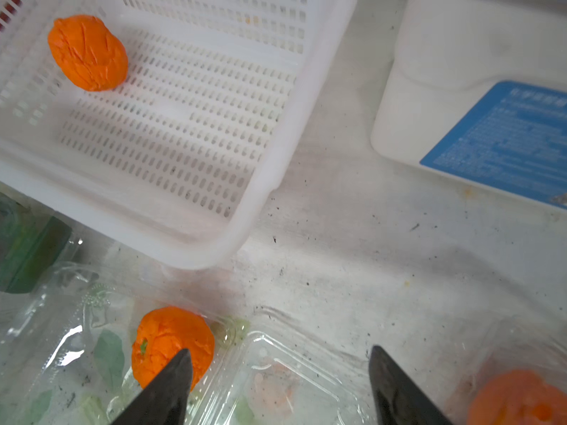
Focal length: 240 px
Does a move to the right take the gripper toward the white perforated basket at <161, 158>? No
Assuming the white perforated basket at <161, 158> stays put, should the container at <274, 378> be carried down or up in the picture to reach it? Up
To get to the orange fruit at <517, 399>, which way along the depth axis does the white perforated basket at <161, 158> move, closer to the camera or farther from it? Closer
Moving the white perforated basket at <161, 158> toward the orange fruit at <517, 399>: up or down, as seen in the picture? Down
